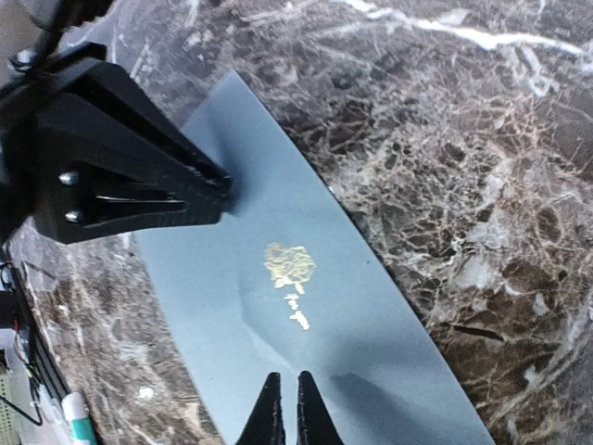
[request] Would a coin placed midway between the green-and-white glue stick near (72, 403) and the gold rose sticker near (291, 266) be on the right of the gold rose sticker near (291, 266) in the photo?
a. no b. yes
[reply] a
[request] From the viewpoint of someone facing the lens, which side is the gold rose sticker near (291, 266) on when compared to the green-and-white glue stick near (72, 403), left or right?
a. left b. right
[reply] a
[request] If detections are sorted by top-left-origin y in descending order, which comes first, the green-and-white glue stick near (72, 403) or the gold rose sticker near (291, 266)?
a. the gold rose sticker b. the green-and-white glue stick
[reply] b
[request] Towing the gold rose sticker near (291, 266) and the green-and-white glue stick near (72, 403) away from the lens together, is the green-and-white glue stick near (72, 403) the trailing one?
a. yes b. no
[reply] b
